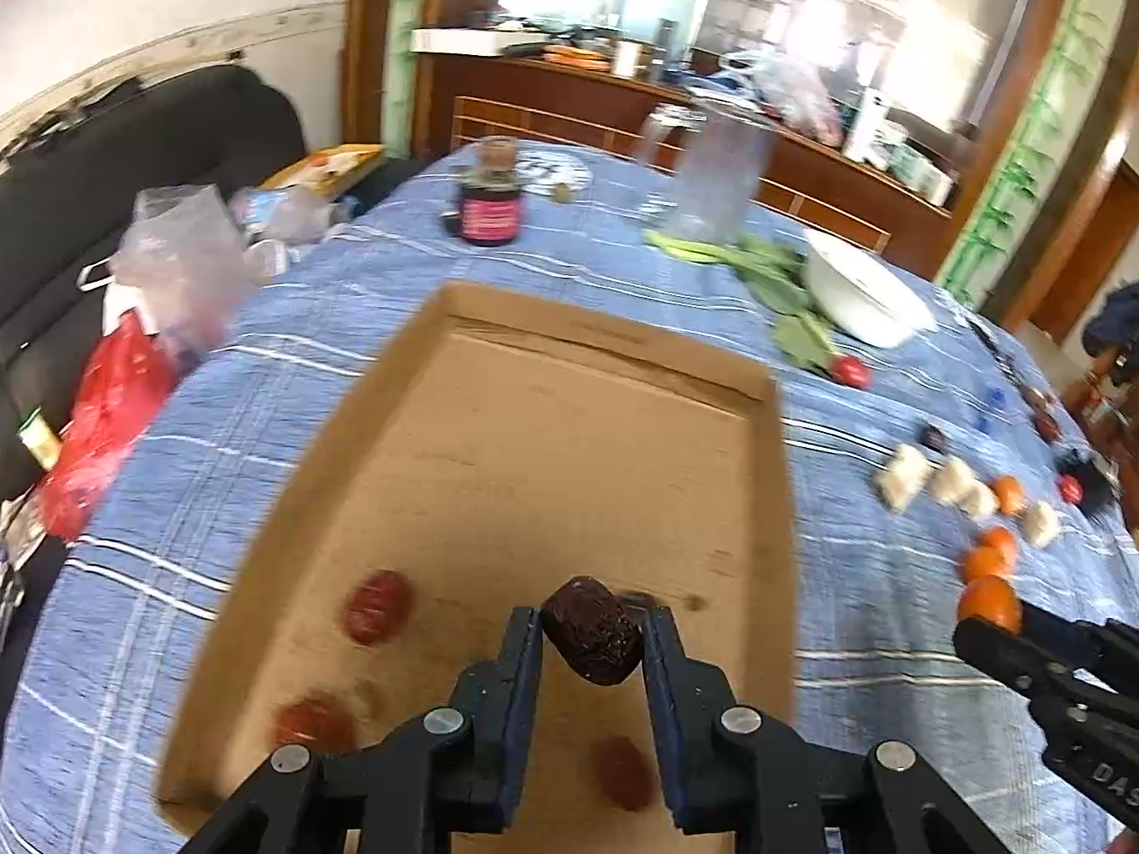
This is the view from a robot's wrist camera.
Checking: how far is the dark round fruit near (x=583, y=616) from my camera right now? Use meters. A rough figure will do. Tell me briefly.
That's 0.12 m.
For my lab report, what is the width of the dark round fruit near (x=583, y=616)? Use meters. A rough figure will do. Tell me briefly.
0.02 m
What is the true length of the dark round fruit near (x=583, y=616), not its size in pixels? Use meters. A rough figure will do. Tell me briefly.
I make the dark round fruit near (x=583, y=616) about 0.03 m.
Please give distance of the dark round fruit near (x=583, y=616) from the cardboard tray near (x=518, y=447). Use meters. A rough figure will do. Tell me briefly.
Close to 0.15 m.
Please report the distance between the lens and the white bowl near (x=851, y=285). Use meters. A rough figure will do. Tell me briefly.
0.36 m, roughly.
